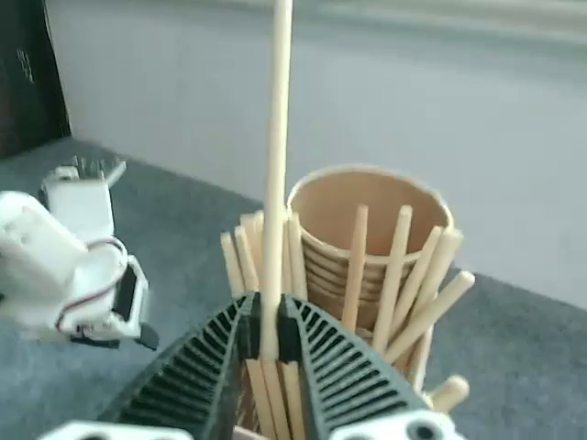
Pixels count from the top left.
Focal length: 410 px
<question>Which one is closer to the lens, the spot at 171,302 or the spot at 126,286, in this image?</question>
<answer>spot at 126,286</answer>
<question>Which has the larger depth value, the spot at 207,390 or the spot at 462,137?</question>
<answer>spot at 462,137</answer>
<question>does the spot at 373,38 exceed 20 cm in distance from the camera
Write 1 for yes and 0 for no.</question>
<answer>1</answer>
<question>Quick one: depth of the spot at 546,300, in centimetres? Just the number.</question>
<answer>42.2</answer>
